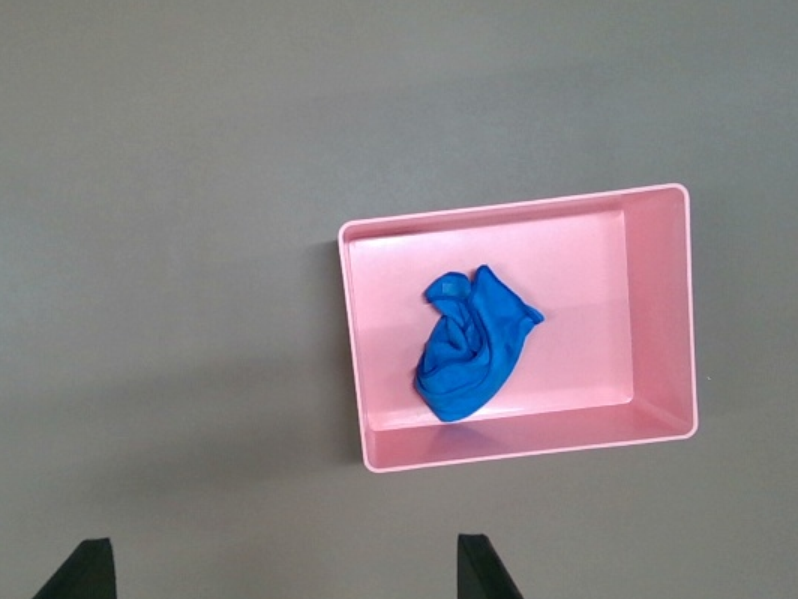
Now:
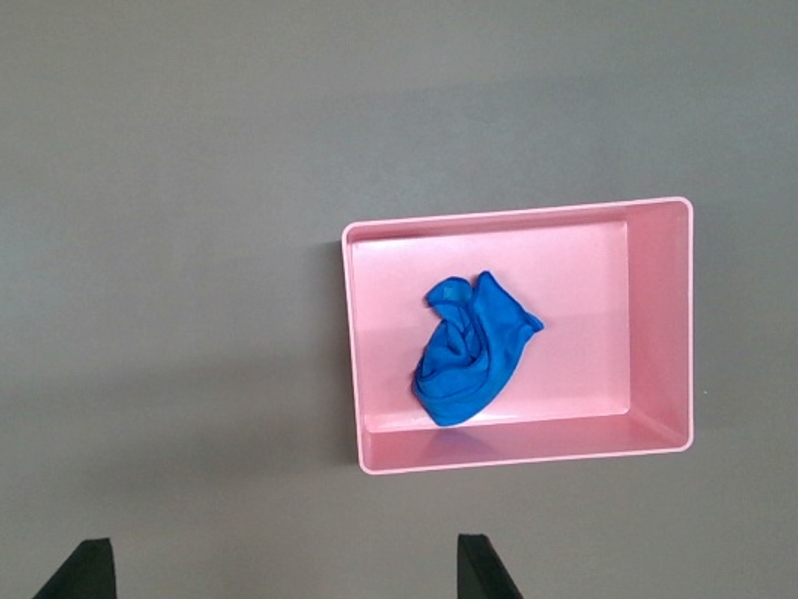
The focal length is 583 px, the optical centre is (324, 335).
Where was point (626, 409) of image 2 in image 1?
[629, 398]
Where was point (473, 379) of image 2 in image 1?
[475, 373]
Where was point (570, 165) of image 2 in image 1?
[565, 156]
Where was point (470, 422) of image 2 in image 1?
[473, 417]
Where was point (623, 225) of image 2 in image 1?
[620, 214]
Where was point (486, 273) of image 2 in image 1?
[484, 267]
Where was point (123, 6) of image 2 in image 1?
[112, 14]
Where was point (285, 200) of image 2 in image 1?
[281, 201]
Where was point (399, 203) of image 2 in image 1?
[395, 200]
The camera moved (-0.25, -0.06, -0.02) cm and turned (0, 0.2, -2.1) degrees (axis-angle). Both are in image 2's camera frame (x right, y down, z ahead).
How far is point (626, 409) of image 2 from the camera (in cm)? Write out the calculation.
In image 1: (629, 398)
Lens distortion: small
Without the rotation = (629, 398) rotated by (0, -0.2, 2.1) degrees = (624, 409)
Parallax in x = 624 - 626 = -2 px, too small to triangulate
Estimated depth ~ 64.6 cm
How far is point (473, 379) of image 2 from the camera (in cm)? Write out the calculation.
In image 1: (475, 373)
Lens distortion: small
Without the rotation = (475, 373) rotated by (0, -0.2, 2.1) degrees = (471, 378)
Parallax in x = 471 - 473 = -2 px, too small to triangulate
Estimated depth ~ 61.6 cm
